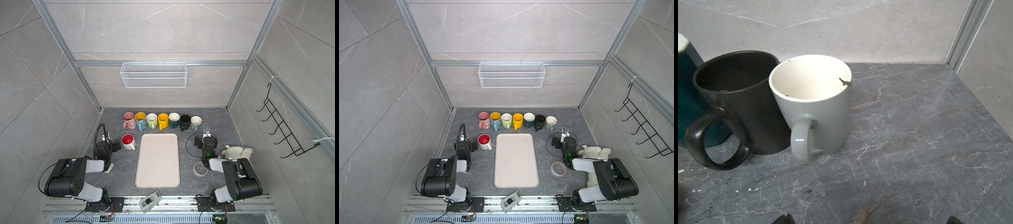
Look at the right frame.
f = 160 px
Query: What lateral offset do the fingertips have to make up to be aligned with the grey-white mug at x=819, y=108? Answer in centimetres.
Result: For the grey-white mug at x=819, y=108: 4.4 centimetres left.
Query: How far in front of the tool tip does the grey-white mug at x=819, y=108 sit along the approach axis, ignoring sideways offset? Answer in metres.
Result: 0.078 metres from the fingertips.
